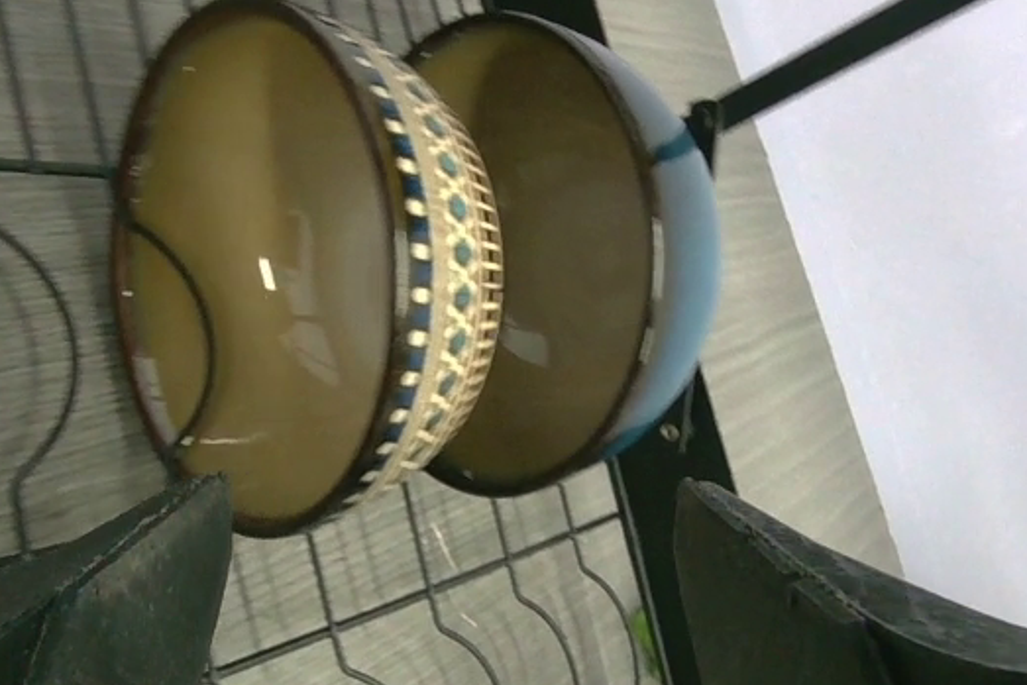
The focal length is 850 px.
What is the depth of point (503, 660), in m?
0.291
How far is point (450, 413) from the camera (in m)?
0.166
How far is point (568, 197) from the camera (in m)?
0.195
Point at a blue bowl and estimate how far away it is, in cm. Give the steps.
Position in the image: (595, 165)
Opposite edges: (556, 27), (580, 468)
Apparent size = √((580 - 556)² + (468 - 27)²) = 442 px
Real size ≈ 10.1 cm
Distance from the camera = focal length · real size / apparent size = 850 · 10.1 / 442 = 19.4 cm
